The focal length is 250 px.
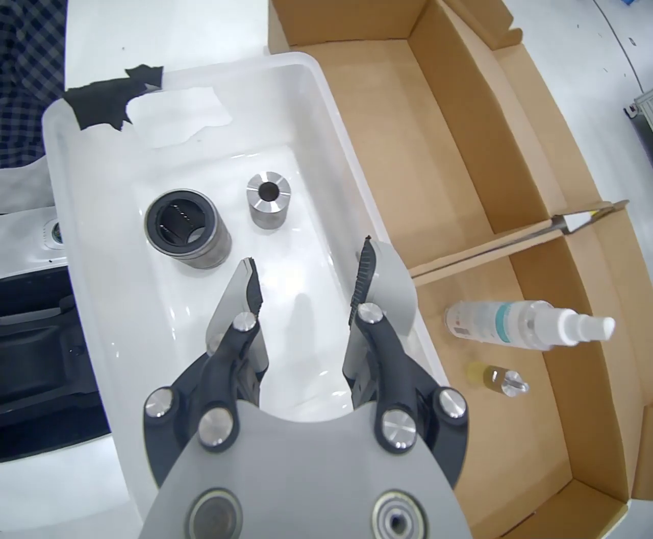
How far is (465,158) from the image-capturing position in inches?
12.09

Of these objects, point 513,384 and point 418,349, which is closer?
point 418,349

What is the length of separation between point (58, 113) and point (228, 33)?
0.780ft

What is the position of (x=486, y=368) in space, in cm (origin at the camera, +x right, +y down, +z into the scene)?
(17.3, 11.8, 24.3)

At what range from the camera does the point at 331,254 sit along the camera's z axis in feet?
0.843

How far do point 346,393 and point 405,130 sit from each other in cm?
31.2

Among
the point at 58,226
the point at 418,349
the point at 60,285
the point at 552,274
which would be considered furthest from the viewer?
the point at 60,285

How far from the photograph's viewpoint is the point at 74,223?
0.455ft

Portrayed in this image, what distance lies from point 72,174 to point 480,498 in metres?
0.474

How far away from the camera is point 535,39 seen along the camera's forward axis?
142.3cm

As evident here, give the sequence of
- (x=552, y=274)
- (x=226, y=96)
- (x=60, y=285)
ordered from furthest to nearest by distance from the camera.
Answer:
(x=60, y=285)
(x=552, y=274)
(x=226, y=96)

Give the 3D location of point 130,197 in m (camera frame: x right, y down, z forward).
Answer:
(-0.181, -0.055, 0.226)

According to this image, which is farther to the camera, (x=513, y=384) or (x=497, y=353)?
(x=497, y=353)

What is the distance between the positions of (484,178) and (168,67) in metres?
0.394

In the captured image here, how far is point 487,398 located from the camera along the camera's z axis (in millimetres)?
259

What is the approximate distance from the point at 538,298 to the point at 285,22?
434 mm

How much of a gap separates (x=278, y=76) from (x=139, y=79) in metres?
0.096

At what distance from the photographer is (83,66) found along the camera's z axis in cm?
24.7

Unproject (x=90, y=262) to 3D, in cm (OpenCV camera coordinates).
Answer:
(-14.5, 0.4, 14.7)

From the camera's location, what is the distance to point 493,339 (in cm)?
20.9

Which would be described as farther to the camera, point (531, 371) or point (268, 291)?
point (531, 371)

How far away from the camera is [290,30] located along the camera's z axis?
274mm

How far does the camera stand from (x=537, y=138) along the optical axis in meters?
0.370
